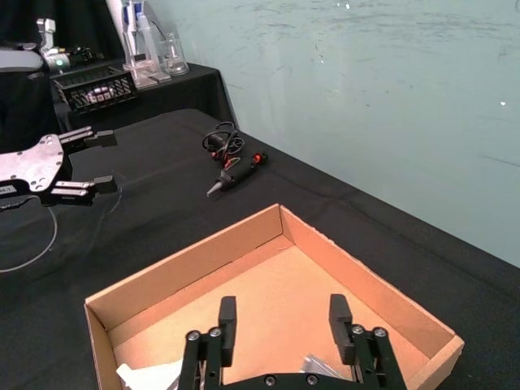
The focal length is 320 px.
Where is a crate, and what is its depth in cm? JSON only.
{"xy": [94, 88], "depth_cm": 103.3}
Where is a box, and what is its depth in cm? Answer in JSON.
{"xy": [282, 268], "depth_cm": 31.9}
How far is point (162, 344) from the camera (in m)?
0.266
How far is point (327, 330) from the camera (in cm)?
25.6
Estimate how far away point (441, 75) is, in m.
0.536
